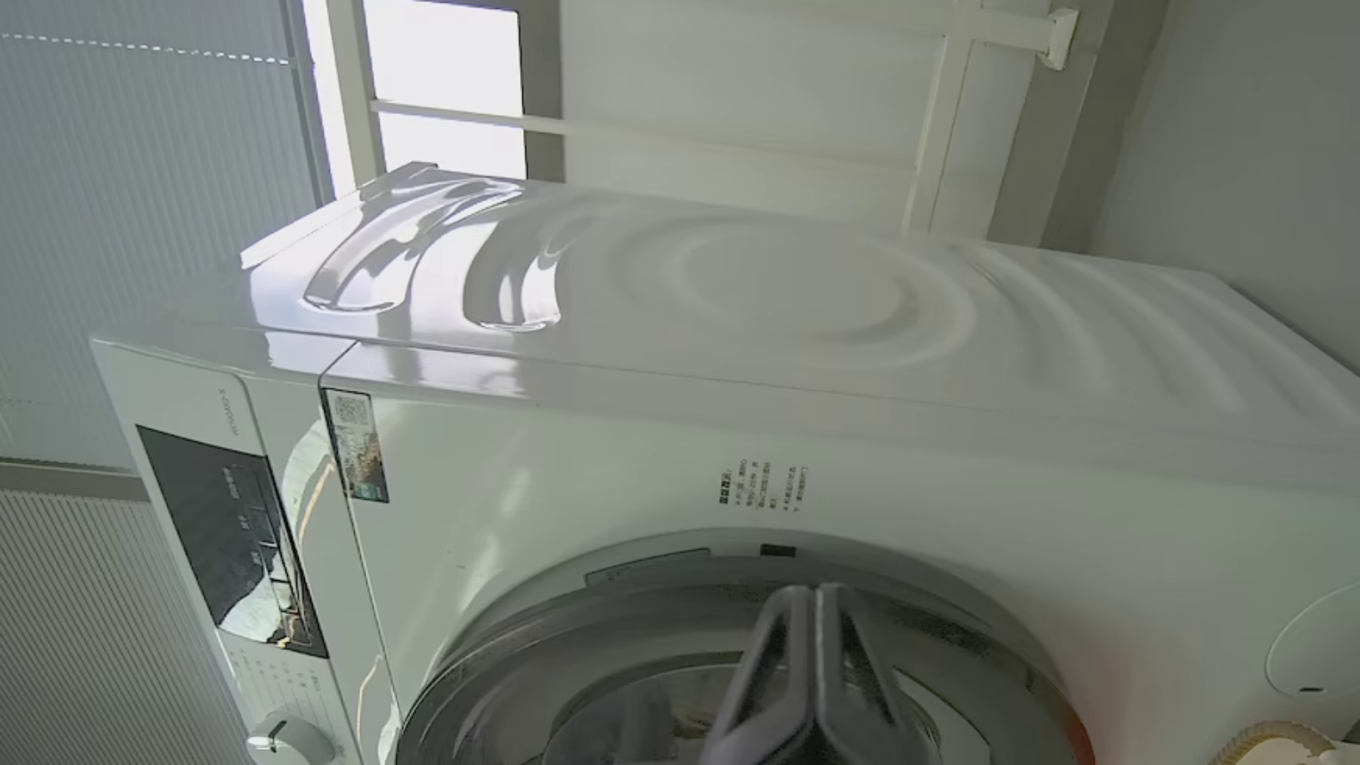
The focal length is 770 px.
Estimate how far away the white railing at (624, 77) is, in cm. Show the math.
Physical size ≈ 89.9 cm
Endpoints: (338, 77), (963, 77)
Apparent size = 963 − 338 = 625 px
Depth = focal length × physical size / apparent size = 770 × 89.9 / 625 = 110.8 cm
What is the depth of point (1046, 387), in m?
0.48
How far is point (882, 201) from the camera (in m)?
1.27
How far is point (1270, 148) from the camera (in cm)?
73.4
